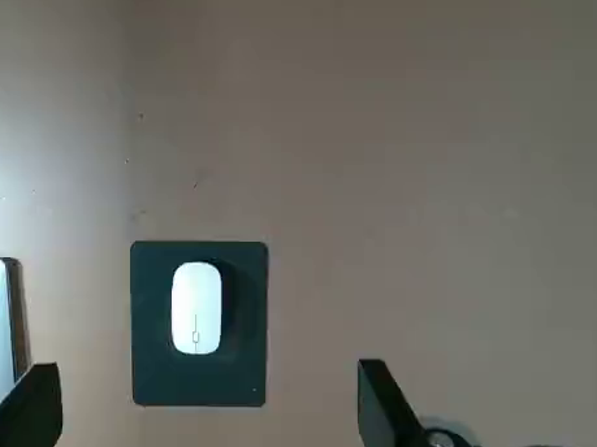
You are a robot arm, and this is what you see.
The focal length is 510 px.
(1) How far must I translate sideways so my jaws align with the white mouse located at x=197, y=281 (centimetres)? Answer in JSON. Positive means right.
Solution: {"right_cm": -4.3}
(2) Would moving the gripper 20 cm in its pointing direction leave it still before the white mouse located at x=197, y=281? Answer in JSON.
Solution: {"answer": true}
